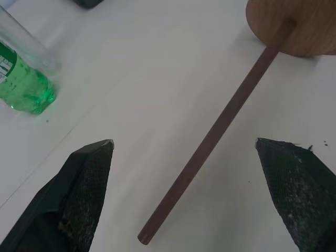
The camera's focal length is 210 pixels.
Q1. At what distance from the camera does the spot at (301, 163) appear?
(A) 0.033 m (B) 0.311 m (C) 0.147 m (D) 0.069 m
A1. (D)

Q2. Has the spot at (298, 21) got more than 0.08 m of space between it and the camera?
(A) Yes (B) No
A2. (A)

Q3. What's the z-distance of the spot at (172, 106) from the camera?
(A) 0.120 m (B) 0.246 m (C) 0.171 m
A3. (B)

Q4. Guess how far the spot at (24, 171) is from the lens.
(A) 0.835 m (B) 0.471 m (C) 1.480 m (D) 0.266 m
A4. (D)

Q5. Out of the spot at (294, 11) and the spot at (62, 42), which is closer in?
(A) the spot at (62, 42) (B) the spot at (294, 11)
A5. (B)

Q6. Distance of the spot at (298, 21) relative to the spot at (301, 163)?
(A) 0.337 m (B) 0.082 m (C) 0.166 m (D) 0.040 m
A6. (C)

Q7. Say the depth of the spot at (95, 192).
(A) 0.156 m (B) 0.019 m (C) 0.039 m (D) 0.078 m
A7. (D)

